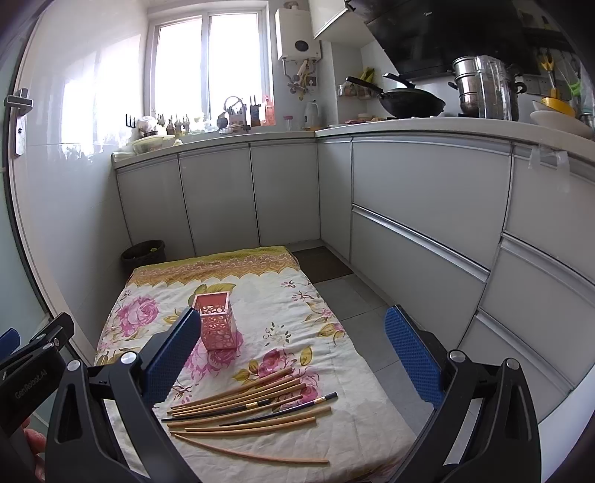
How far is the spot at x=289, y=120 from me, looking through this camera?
1617 mm.
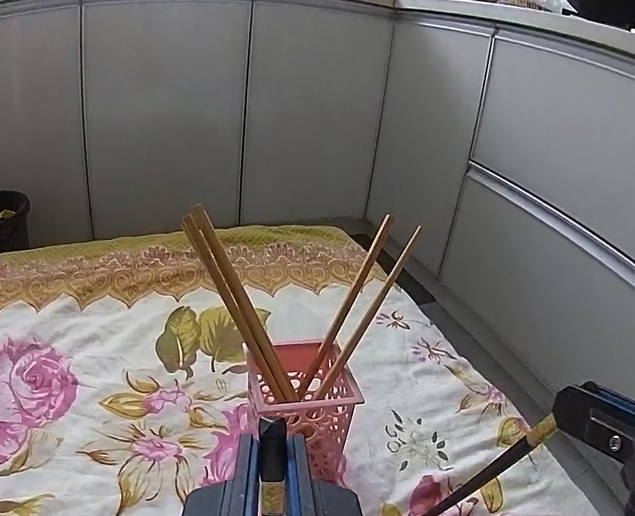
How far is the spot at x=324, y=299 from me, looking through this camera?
614 mm.
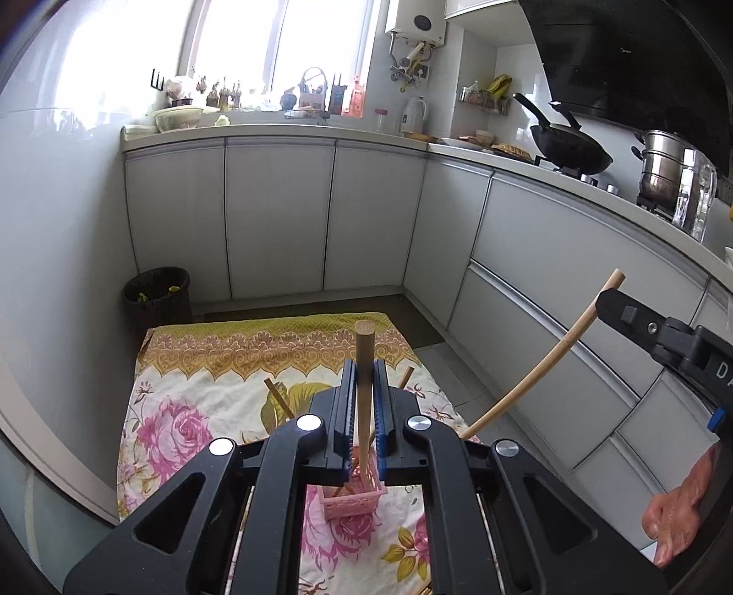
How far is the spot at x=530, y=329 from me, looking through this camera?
725 mm.
